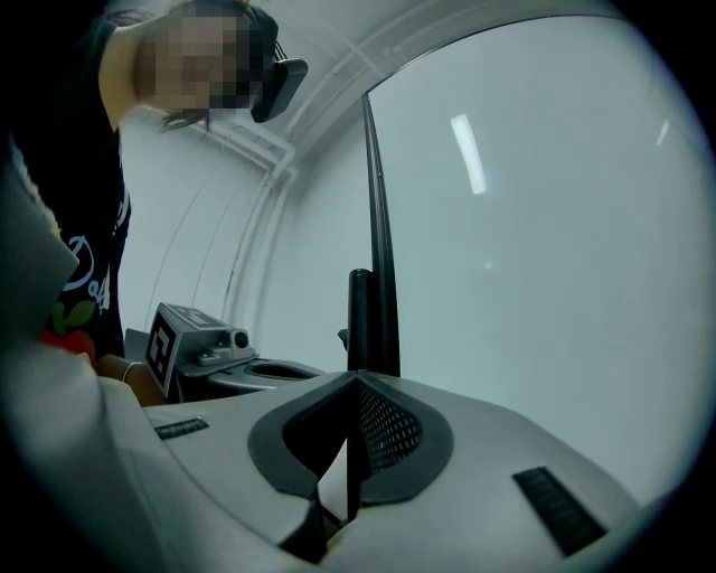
Find the distance between pixel x=281, y=138 and the camera. I need it in metres. Round it. Leave out the unit.
Answer:
1.3
Compare pixel x=299, y=163 with pixel x=307, y=210: which one is closer to the camera?
Answer:
pixel x=307, y=210
Measure how much further back pixel x=242, y=271 is relative to pixel x=350, y=198. I need it in metres. Round it. Leave out the unit.
Answer:
0.2
For this image, determine the depth of pixel x=216, y=237. I need it in metres. Round it. Leave out the unit.
Answer:
1.1
